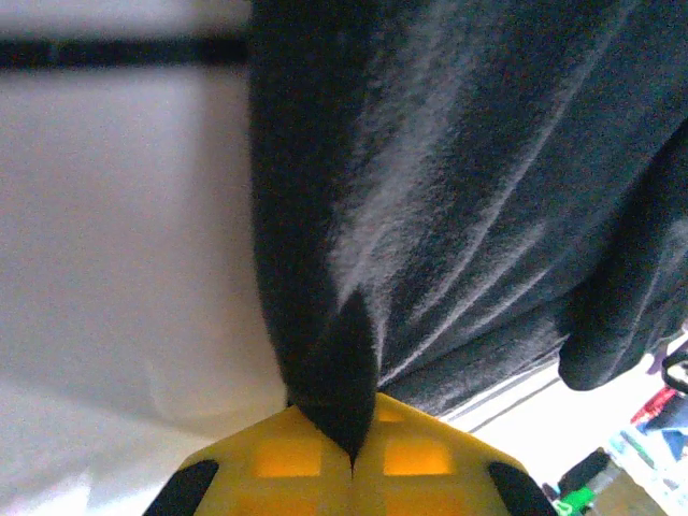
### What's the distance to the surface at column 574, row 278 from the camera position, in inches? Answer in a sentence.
The surface at column 574, row 278 lies at roughly 6.4 in from the camera.

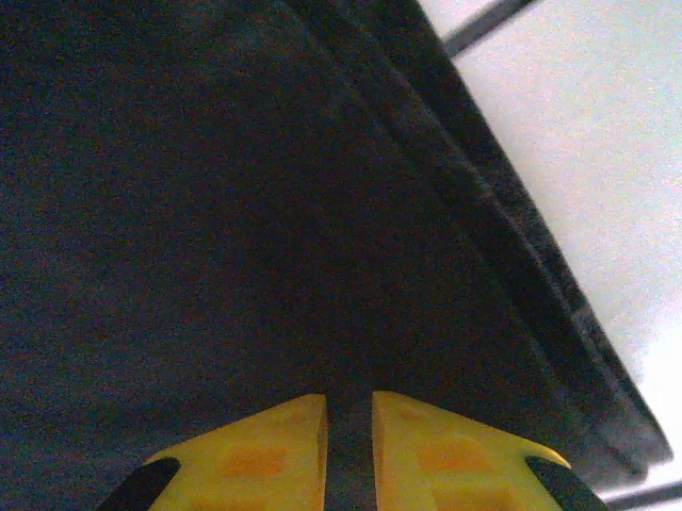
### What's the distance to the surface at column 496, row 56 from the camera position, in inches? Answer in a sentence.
The surface at column 496, row 56 lies at roughly 2.9 in from the camera.

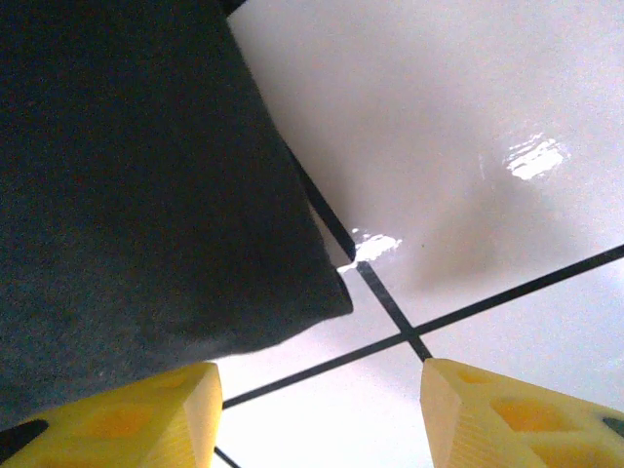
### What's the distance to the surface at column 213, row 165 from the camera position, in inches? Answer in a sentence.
The surface at column 213, row 165 lies at roughly 3.7 in from the camera.

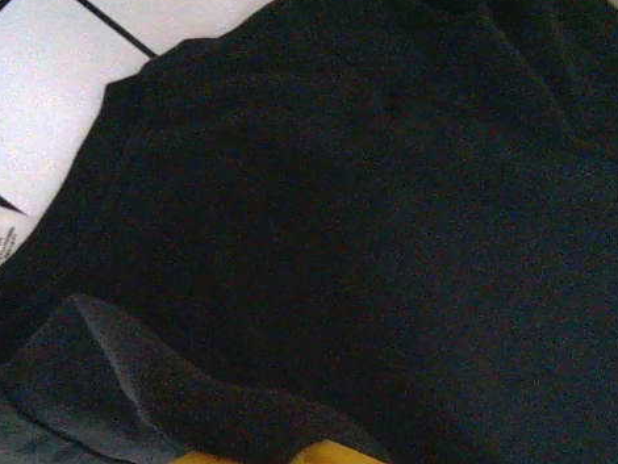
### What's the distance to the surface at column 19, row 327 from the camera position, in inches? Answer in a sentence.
The surface at column 19, row 327 lies at roughly 8.3 in from the camera.

